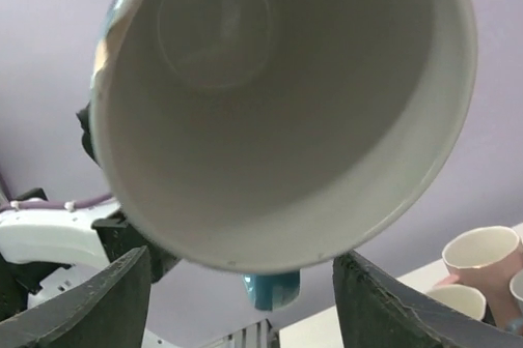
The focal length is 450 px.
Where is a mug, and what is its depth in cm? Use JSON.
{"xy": [275, 110], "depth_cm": 15.6}
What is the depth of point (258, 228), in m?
0.120
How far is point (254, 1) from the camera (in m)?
0.160
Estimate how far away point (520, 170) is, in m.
0.736
